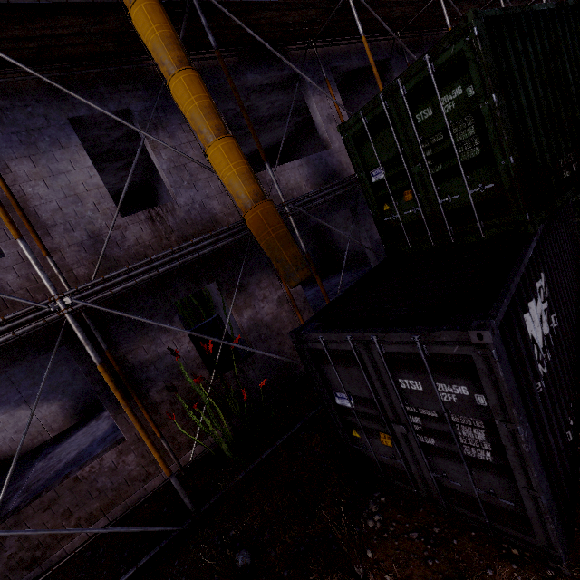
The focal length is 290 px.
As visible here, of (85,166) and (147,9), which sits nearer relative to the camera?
(147,9)

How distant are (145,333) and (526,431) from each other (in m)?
6.13

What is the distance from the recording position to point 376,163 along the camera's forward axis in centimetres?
508

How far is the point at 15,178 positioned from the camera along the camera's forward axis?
512 cm

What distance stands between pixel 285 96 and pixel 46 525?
13.0m

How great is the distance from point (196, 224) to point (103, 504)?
19.2 ft

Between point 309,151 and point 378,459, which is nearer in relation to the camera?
point 378,459

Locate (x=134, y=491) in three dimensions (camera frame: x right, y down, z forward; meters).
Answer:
(-3.10, 4.03, 5.79)

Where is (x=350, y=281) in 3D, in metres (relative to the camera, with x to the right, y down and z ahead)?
(2.87, -0.41, 13.80)

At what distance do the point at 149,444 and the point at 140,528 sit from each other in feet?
3.89

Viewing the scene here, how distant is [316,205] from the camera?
7.94 meters

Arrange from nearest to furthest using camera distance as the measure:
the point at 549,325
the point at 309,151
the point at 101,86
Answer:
the point at 549,325
the point at 101,86
the point at 309,151

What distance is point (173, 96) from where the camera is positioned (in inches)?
155

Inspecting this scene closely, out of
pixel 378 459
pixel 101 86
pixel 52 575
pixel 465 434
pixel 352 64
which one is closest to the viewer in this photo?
pixel 465 434

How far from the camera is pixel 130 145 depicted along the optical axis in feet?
29.1

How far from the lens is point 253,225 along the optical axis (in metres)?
3.86

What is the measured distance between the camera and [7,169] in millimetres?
5078

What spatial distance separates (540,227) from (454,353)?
103 inches

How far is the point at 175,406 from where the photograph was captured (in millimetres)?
6227

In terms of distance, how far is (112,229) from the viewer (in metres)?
5.80

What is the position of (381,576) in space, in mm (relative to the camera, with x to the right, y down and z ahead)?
(997, 3110, 3145)

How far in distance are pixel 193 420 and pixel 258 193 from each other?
517 cm
